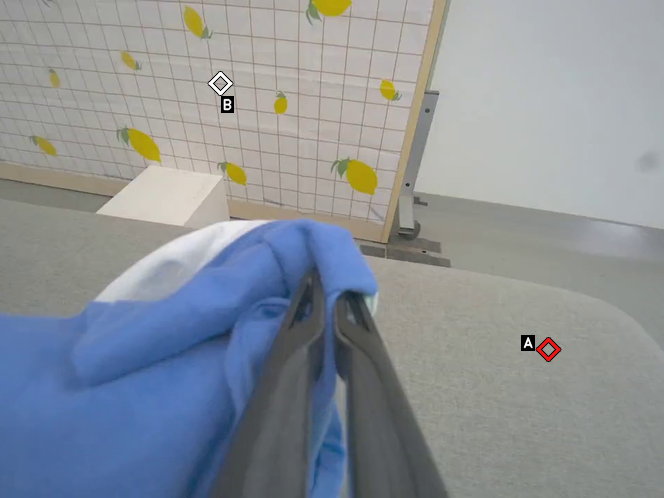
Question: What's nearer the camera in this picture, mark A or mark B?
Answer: Mark A, I think.

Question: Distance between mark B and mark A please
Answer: Approximately 78.0 cm.

